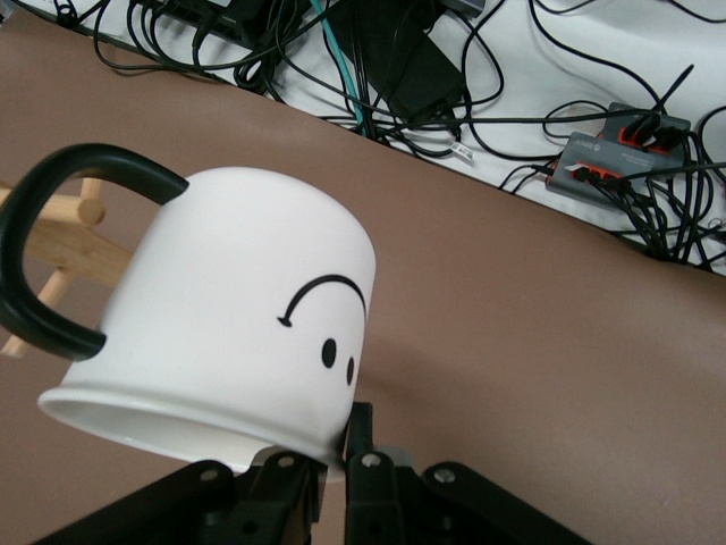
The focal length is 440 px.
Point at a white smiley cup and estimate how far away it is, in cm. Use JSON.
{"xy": [222, 351], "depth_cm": 10.4}
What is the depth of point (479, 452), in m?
0.44
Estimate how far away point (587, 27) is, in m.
0.57
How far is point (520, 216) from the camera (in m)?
0.50
